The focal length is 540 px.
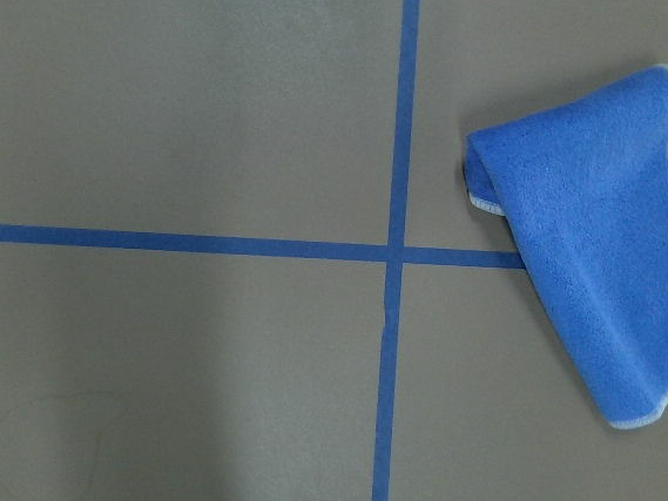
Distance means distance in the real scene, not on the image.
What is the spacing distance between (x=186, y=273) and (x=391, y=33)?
0.19 metres

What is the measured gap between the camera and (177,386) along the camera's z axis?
0.32m

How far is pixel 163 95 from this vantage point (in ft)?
1.03

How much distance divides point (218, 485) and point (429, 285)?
6.85 inches

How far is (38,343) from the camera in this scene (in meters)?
0.31

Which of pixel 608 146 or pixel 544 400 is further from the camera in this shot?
pixel 544 400

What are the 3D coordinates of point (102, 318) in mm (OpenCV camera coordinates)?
(-135, 40, 315)

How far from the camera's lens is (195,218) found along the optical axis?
318mm

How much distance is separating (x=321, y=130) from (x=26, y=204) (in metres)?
0.18

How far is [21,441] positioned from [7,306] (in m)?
0.08

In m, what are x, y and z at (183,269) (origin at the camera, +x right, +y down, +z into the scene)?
(-0.089, 0.011, 0.318)

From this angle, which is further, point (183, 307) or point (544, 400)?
point (544, 400)

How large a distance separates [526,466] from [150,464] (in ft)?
0.75

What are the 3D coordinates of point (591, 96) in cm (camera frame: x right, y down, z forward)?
(14.5, -8.7, 30.8)

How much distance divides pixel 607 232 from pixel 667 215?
0.04 m

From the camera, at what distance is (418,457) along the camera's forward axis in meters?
0.34

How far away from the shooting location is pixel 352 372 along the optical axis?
1.080ft

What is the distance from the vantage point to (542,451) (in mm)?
343

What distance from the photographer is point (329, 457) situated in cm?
32.9

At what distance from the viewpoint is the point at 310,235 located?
324 millimetres
